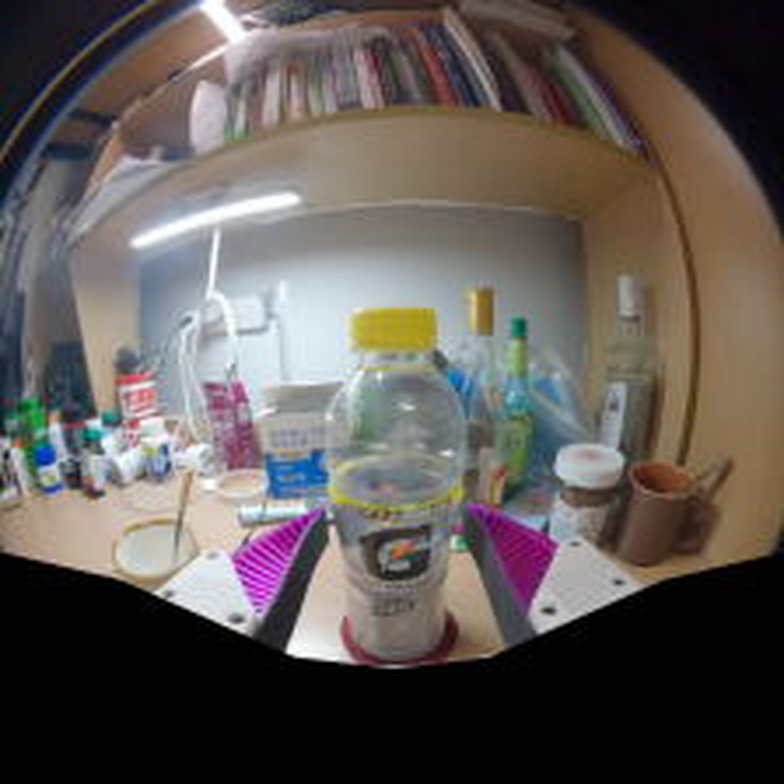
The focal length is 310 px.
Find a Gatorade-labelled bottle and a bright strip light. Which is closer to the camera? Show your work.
Gatorade-labelled bottle: pixel (397, 432), depth ≈ 12.9 cm
Bright strip light: pixel (278, 201), depth ≈ 32.0 cm
Comparison: 12.9 < 32.0
Answer: Gatorade-labelled bottle
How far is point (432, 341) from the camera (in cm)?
14.2
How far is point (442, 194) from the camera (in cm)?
40.9
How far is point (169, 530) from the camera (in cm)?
21.0
